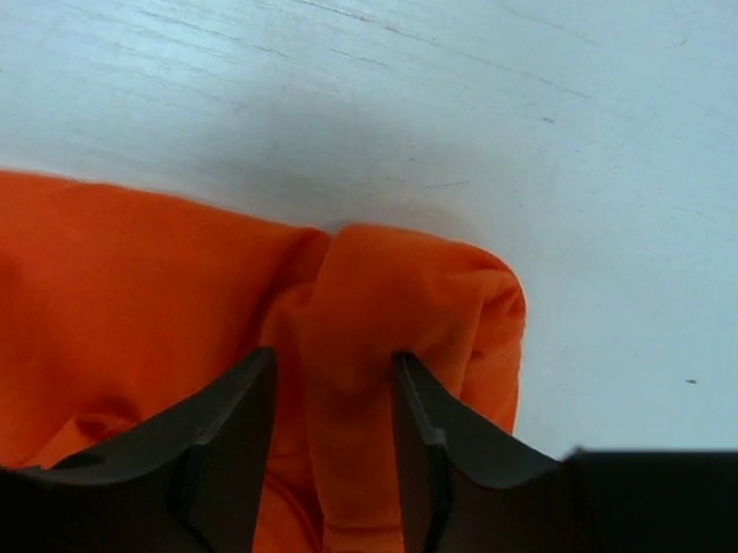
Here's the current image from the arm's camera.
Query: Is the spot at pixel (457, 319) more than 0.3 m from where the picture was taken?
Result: No
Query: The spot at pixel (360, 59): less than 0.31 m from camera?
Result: Yes
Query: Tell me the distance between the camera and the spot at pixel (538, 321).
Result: 0.191 m
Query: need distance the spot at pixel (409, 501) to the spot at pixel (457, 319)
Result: 0.053 m
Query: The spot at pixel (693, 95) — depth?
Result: 0.170 m
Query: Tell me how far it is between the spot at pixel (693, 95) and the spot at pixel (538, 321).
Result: 0.083 m
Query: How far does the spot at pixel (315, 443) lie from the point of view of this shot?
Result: 0.154 m
